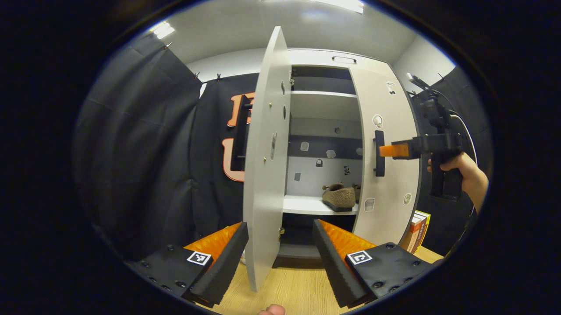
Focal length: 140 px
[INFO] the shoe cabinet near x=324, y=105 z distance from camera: 56 cm
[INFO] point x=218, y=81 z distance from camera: 102 cm
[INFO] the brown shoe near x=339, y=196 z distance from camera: 39 cm
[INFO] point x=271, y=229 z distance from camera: 28 cm
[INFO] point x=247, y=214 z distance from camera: 17 cm
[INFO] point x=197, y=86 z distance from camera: 88 cm
